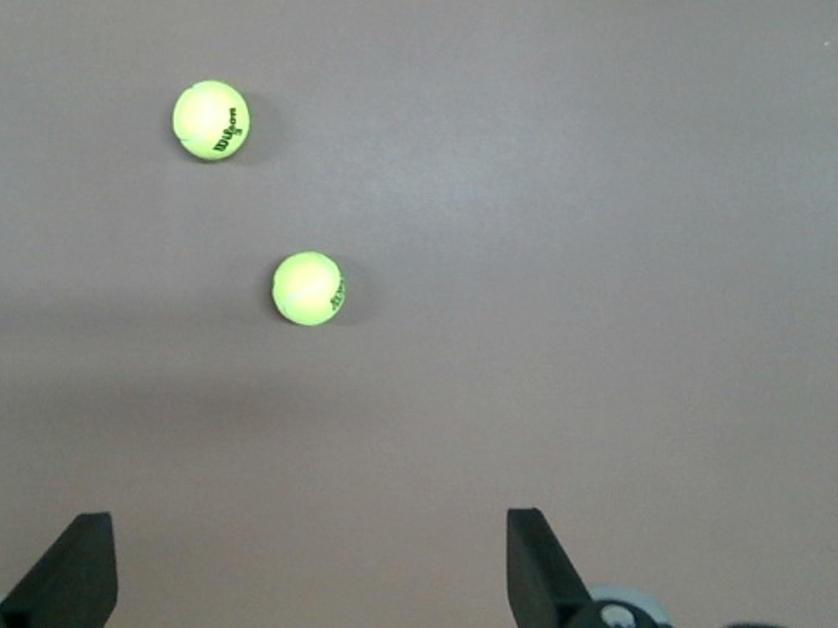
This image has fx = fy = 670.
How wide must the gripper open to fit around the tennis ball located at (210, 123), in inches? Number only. 2.6
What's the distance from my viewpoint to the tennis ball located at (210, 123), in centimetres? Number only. 57.8
